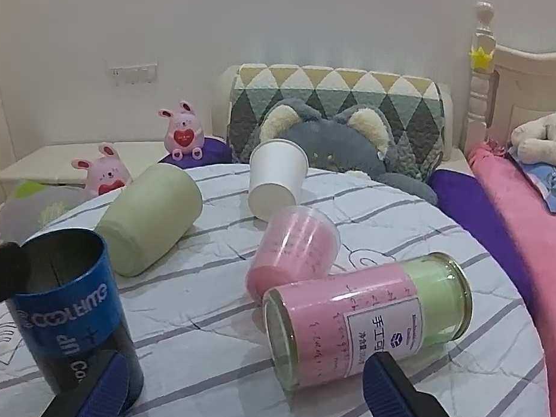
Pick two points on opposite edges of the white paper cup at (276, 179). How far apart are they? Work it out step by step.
Actual size: about 5.9 cm
Edge pixels: (249, 178), (302, 181)
Size in the image = sqrt((302 - 249)^2 + (181 - 178)^2) = 53 px
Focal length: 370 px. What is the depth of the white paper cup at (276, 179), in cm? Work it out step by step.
Depth = focal length * actual size / size in the image = 370 * 5.9 / 53 = 41.2 cm
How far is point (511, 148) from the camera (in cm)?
93.4
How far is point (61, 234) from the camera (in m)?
0.199
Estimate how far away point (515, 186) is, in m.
0.806
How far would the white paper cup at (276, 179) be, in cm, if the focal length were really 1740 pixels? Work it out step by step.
Depth = focal length * actual size / size in the image = 1740 * 5.9 / 53 = 193.7 cm
